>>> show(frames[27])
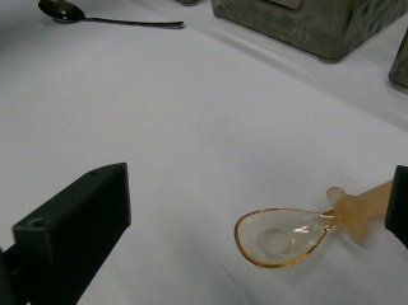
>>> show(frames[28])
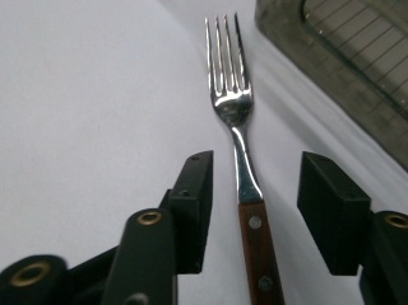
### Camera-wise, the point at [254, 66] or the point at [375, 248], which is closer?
The point at [375, 248]

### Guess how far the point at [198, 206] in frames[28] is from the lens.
71 millimeters

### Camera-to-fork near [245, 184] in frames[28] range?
139 millimeters

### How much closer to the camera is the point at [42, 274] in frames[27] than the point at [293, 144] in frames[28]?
88 millimeters

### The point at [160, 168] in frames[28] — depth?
149 millimeters

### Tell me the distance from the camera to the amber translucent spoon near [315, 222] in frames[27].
124 millimeters

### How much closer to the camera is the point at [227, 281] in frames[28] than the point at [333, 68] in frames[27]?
71 millimeters

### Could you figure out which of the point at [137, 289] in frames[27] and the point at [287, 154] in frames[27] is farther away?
The point at [287, 154] in frames[27]

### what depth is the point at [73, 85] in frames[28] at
171 millimeters

